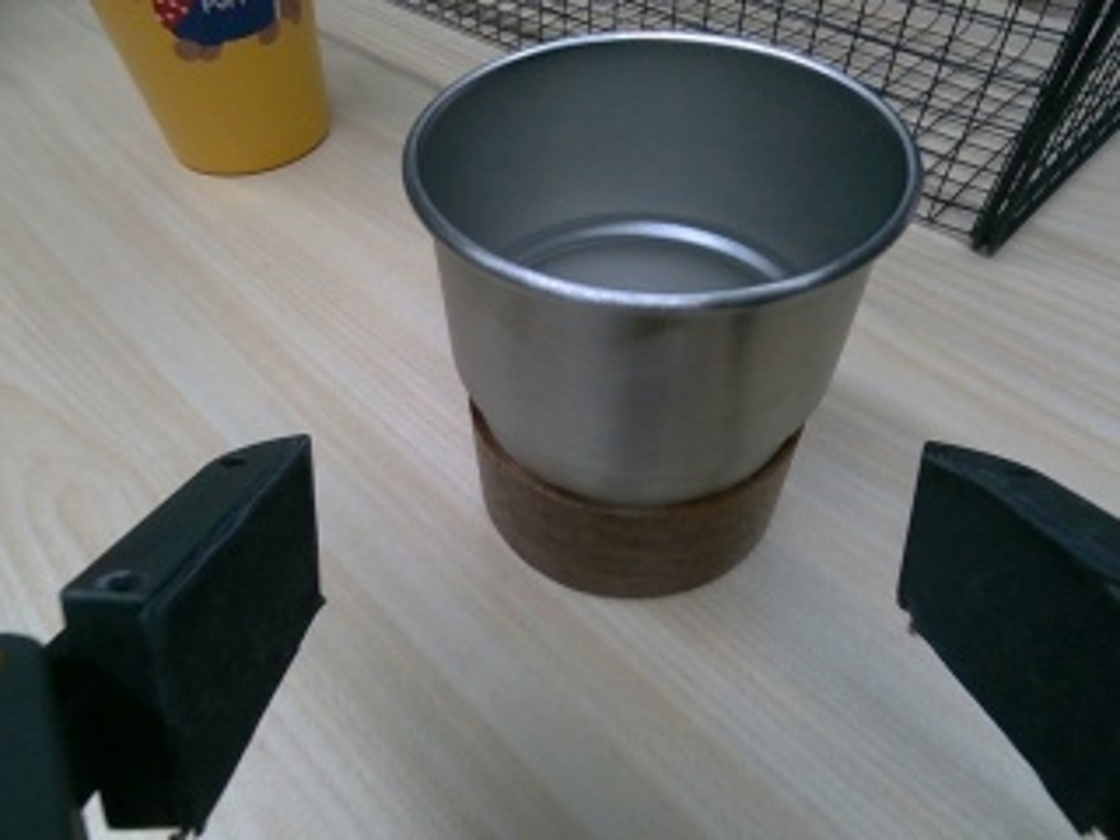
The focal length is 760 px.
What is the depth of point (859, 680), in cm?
14.5
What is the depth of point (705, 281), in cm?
15.8
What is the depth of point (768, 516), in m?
0.158
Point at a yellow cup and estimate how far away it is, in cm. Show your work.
Position in the image: (222, 64)
Endpoints: (138, 87), (323, 87)
Size in the image = 323 − 138 = 185 px
True size ≈ 6.0 cm
Depth = focal length × true size ÷ size in the image = 760 × 6.0 ÷ 185 = 24.6 cm
